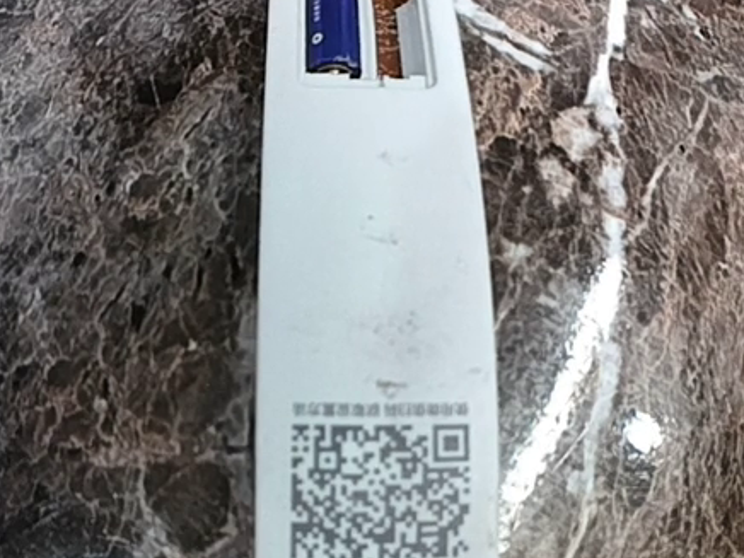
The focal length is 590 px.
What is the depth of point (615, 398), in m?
0.10
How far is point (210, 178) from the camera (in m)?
0.11
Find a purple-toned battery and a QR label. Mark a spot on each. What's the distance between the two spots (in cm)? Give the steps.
Purple-toned battery: pixel (333, 50), depth ≈ 9.5 cm
QR label: pixel (379, 490), depth ≈ 7.8 cm
Gap across the image ≈ 7.2 cm
Depth gap = 9.5 - 7.8 = 1.7 cm
Straight-line distance = sqrt(gap across the image^2 + depth gap^2) = sqrt(7.2^2 + 1.7^2) = 7.4 cm
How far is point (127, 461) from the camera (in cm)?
10.2
